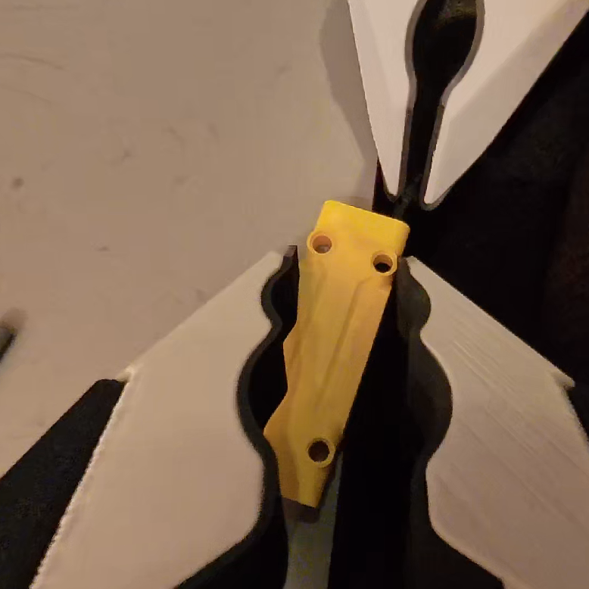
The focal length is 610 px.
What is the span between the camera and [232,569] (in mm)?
67

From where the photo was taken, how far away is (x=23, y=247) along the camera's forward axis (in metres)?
0.17

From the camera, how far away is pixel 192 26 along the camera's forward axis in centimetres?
18.6

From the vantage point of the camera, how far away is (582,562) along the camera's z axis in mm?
64

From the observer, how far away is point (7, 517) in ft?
0.25

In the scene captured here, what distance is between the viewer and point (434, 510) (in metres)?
0.07

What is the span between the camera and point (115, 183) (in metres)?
0.17

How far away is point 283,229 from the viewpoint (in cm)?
16.4
